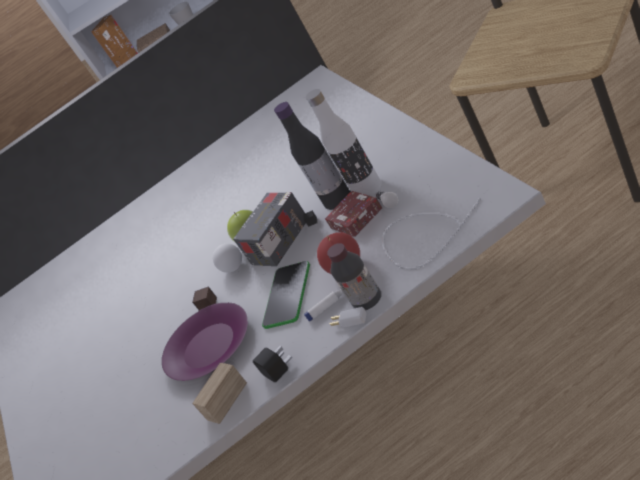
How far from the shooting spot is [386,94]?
3.523 metres

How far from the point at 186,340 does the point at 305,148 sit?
1.355ft

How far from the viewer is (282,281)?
1.596 metres

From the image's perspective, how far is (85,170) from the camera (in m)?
2.052

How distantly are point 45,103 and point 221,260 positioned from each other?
3.749 ft

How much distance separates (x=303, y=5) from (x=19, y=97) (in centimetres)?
238.9

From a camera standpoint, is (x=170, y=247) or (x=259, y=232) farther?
(x=170, y=247)

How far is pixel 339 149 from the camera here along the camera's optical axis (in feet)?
5.277

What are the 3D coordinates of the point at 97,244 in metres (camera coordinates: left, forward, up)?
(0.519, 2.056, -0.011)

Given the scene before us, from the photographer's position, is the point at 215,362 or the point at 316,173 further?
the point at 316,173

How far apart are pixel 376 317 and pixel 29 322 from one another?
89.8 cm

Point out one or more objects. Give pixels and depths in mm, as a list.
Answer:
- phone (286, 295): 1561 mm
- bottle (313, 159): 1630 mm

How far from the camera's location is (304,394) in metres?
2.501

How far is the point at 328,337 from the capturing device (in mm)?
1440

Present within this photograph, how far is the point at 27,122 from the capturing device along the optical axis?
8.337 ft

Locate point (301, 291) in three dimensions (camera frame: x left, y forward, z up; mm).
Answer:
(33, 1549, -91)

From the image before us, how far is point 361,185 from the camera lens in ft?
5.442

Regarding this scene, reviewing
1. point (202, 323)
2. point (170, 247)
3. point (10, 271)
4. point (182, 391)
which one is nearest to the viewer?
point (182, 391)
